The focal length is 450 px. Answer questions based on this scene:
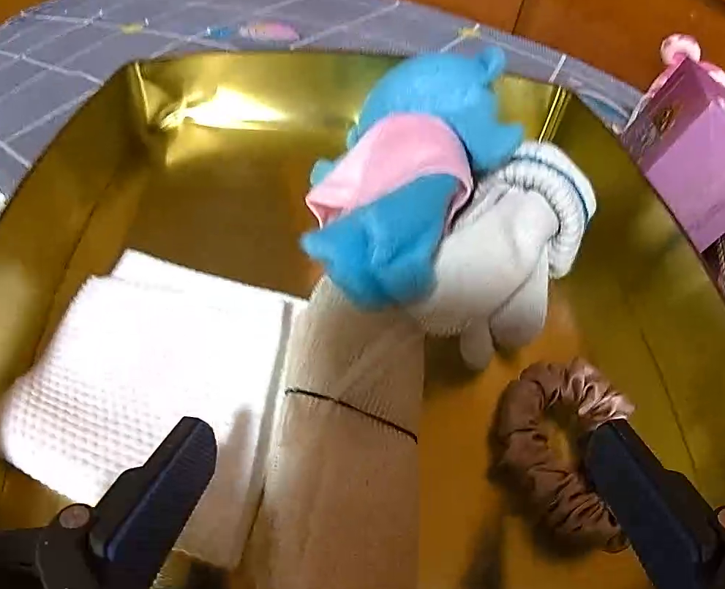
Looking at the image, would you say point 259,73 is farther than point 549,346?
Yes

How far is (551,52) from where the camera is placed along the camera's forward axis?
0.43 metres

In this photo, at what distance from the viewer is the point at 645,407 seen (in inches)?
6.41

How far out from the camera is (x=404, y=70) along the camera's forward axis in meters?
0.19

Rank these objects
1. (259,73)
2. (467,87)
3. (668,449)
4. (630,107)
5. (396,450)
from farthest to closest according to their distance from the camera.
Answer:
1. (630,107)
2. (259,73)
3. (467,87)
4. (668,449)
5. (396,450)

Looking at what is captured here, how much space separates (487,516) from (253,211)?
16.7 centimetres

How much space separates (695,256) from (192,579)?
22.4cm

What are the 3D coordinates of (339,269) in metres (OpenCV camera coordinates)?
(-0.007, -0.007, 0.136)

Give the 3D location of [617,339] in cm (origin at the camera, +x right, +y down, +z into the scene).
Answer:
(11.8, 2.1, 18.5)

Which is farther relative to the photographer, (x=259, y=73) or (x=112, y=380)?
(x=259, y=73)

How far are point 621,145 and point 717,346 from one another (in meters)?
0.12

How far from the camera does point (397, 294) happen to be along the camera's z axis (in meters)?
0.14

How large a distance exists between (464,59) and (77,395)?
212mm

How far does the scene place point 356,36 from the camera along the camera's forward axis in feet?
1.25

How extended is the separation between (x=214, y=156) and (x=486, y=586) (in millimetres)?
240

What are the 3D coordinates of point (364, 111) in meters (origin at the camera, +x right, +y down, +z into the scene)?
(0.000, -0.088, 0.205)

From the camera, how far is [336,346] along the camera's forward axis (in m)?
0.14

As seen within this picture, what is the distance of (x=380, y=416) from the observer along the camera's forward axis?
13.2cm

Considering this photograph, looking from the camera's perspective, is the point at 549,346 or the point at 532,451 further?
the point at 549,346

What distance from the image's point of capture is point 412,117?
0.18 meters

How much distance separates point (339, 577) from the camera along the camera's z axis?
0.319 ft

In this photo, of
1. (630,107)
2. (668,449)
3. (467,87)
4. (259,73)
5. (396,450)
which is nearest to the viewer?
(396,450)

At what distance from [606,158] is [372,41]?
0.26 meters
